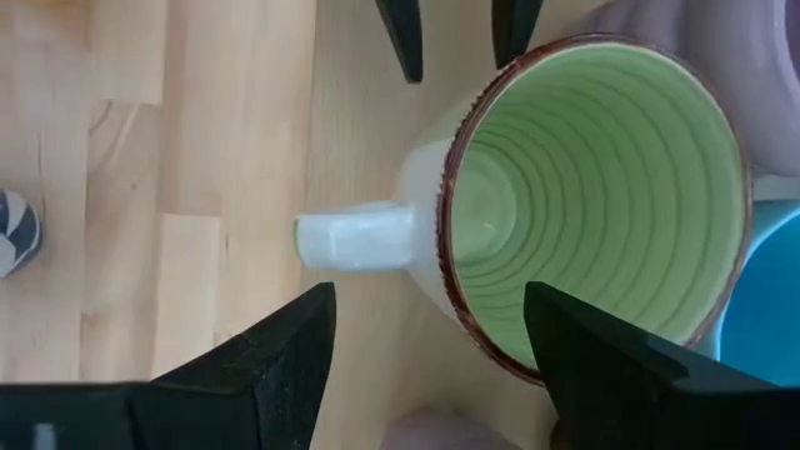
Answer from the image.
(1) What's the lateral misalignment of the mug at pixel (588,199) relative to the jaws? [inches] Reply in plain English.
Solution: For the mug at pixel (588,199): 2.5 in right.
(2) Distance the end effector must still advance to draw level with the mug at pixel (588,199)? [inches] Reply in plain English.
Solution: 2.1 in from the fingertips.
